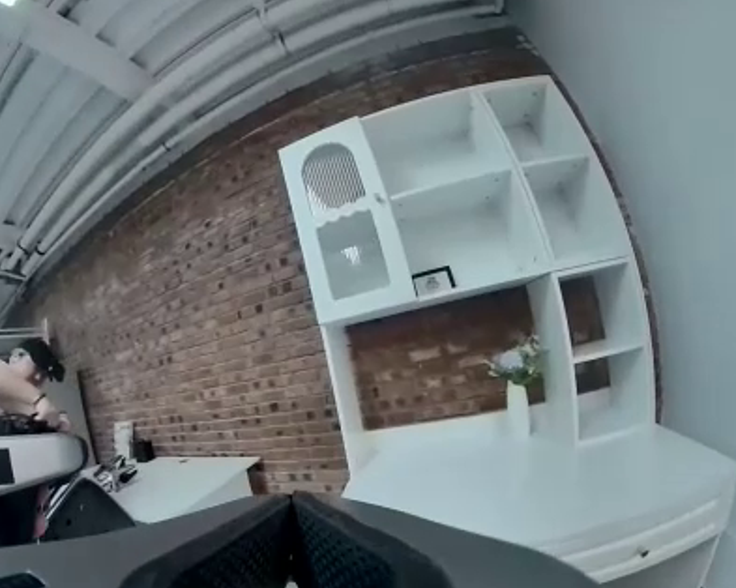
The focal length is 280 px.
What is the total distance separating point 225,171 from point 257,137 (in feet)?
0.79

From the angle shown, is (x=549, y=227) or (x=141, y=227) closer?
(x=549, y=227)

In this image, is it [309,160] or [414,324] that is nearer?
[309,160]

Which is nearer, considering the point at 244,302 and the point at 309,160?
the point at 309,160

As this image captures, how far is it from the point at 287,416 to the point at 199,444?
1.907 ft

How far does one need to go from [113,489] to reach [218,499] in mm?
494

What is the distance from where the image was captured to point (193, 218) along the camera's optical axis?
1345mm

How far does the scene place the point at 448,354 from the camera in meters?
1.07

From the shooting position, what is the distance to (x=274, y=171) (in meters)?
1.30

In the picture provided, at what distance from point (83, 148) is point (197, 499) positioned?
2274 mm

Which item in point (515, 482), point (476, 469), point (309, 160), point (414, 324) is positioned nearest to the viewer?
point (515, 482)

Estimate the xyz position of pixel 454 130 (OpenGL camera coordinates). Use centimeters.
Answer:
(34.0, 61.9, -105.1)

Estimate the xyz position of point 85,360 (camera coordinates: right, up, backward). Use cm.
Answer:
(-207.2, -40.7, -139.3)

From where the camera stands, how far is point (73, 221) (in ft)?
4.37

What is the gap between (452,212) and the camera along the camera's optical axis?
3.457 feet

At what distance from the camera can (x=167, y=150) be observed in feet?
4.27

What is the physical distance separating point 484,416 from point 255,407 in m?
0.96

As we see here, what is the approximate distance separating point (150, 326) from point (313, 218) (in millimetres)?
1212

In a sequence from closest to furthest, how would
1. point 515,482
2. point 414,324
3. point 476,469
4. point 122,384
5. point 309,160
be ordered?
point 515,482, point 476,469, point 309,160, point 414,324, point 122,384

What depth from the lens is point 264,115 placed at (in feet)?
4.47

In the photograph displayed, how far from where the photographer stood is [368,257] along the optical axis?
850 millimetres

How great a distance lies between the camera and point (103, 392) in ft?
4.34

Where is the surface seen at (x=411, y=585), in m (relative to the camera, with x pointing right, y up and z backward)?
(0.015, -0.067, -0.047)
